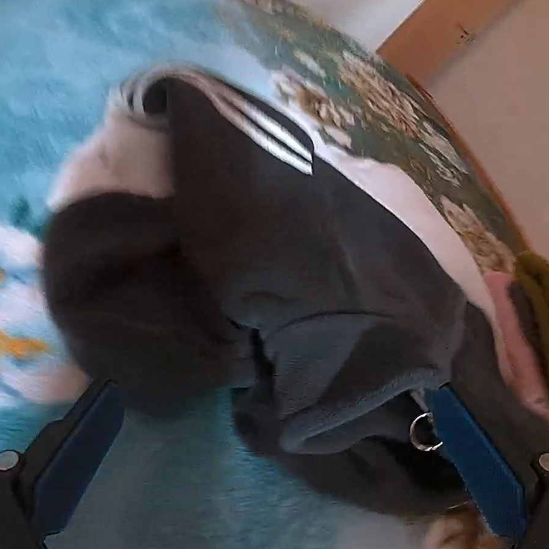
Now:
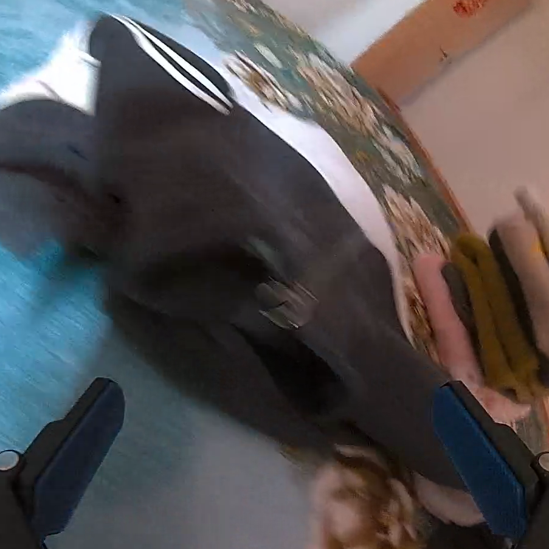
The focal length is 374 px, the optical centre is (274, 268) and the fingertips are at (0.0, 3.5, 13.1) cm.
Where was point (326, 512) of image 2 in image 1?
out of view
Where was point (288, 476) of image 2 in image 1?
[407, 540]
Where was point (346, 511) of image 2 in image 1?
out of view
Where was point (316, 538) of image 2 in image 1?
out of view
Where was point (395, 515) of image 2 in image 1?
[483, 547]
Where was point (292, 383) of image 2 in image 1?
[414, 463]
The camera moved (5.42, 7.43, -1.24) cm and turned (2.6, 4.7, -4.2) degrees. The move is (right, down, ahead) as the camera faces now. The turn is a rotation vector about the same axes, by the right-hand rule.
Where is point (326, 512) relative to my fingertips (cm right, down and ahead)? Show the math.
In image 1: out of view, so can't triangulate
Estimated depth: about 21.0 cm
Right of the camera: about 3.5 cm
Down from the camera: about 16.3 cm
Offset = (right, down, depth) - fingertips = (3.5, 16.3, 21.0) - (0.0, 3.5, 13.1) = (3.5, 12.8, 7.9) cm
Would the fingertips close on that exact spot? no
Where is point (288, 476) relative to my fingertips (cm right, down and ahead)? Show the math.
In image 1: (407, 540)
Lens distortion: too large to triangulate
Estimated depth: about 20.9 cm
Right of the camera: about 0.9 cm
Down from the camera: about 13.1 cm
Offset = (right, down, depth) - fingertips = (0.9, 13.1, 20.9) - (0.0, 3.5, 13.1) = (0.9, 9.6, 7.8) cm
Would the fingertips close on that exact spot? no
